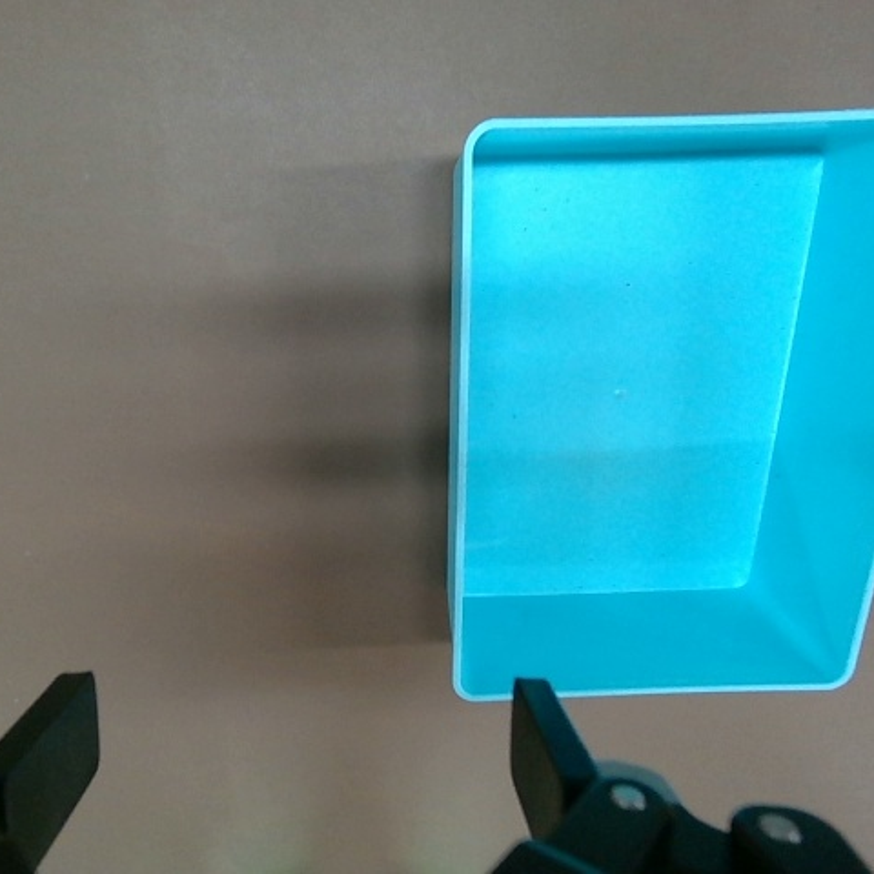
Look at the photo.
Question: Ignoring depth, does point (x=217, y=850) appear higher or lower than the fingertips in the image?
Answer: lower

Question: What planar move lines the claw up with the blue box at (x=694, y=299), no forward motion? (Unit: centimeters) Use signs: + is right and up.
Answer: (22.6, 11.5)

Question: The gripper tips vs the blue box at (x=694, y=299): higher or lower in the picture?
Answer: lower

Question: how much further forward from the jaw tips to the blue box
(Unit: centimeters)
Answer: 29.2

